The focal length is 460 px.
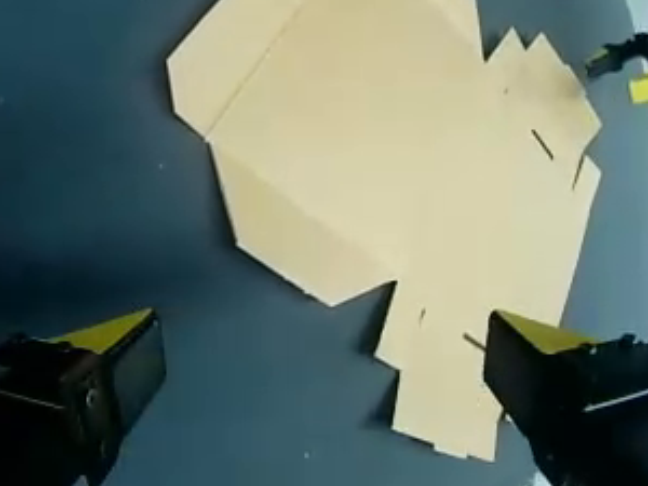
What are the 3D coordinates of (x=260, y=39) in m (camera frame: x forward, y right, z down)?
(0.224, -0.034, -0.107)

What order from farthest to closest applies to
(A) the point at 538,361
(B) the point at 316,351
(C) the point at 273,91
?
(B) the point at 316,351 → (C) the point at 273,91 → (A) the point at 538,361

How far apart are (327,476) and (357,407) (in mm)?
49

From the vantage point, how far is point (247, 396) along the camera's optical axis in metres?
0.228

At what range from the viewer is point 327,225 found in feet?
0.822

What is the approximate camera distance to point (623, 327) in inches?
20.67

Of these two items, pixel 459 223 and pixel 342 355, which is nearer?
pixel 342 355

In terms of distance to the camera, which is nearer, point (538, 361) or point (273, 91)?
point (538, 361)

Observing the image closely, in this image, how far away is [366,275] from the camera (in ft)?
0.876

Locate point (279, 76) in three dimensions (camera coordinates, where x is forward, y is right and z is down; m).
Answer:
(0.231, -0.024, -0.088)

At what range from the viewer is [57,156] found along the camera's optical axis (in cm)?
17.3

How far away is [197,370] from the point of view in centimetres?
21.2

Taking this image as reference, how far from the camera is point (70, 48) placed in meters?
0.171

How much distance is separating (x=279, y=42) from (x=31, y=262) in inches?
6.71

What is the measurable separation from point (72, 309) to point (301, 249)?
0.121m

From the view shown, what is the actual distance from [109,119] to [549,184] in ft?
1.219

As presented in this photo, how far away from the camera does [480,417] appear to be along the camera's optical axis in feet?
1.106

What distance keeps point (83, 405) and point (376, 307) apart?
8.40 inches

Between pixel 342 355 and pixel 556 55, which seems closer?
pixel 342 355

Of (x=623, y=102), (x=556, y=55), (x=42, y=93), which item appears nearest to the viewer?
(x=42, y=93)

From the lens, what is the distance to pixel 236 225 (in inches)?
8.72

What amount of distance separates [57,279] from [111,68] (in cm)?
10.0

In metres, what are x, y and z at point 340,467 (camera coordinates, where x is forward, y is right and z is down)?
(0.262, 0.010, 0.142)
